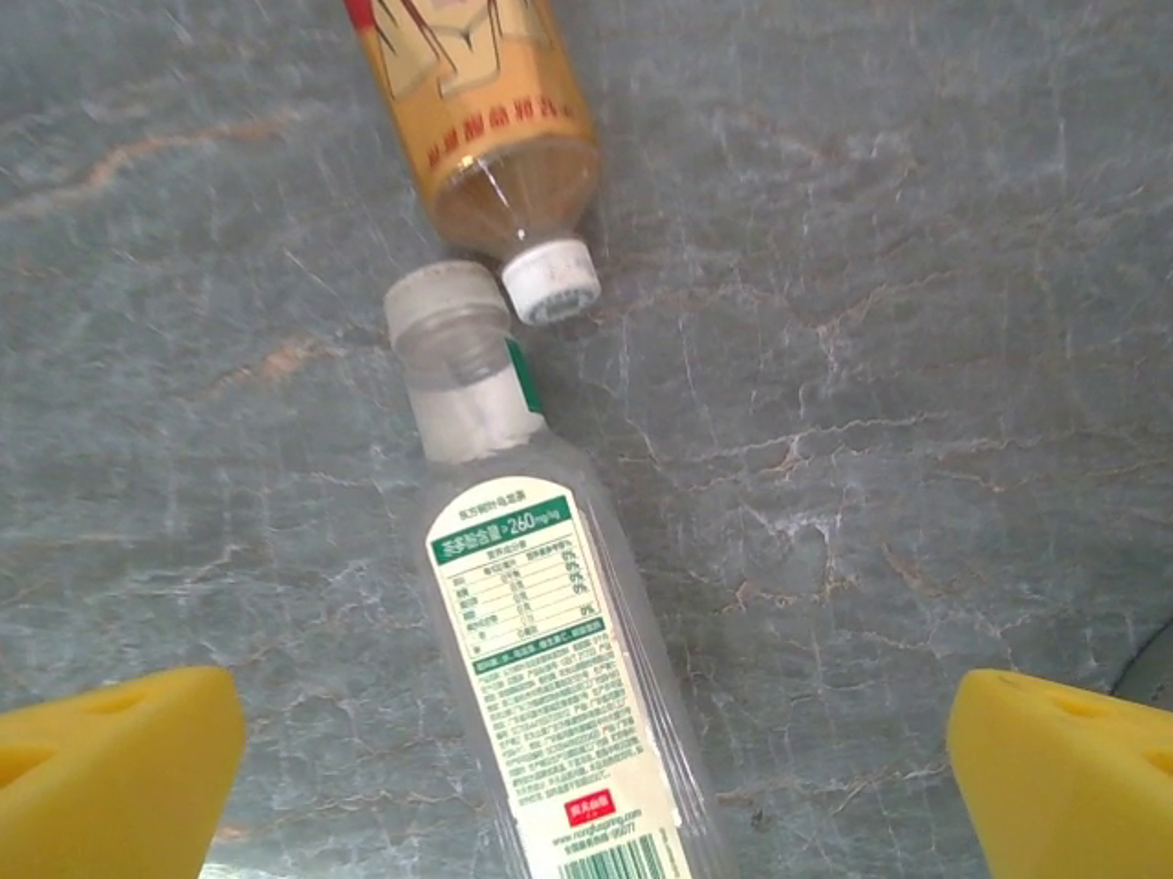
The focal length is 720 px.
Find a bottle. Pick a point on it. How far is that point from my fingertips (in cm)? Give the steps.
Where the fingertips would meet: at (596, 702), depth ≈ 9.3 cm
Bottle: at (583, 749), depth ≈ 18.6 cm
Ahead = object depth − fingertip depth = 18.6 − 9.3 = 9.3 cm
Right of the fingertips ≈ -0.3 cm
Down from the fingertips ≈ 4.7 cm
Straight-line distance = √(ahead² + right² + down²) = √(9.3² + (-0.3)² + 4.7²) = 10.4 cm
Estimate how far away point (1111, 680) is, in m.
0.249
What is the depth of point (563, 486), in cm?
20.4
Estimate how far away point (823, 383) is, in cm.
26.9
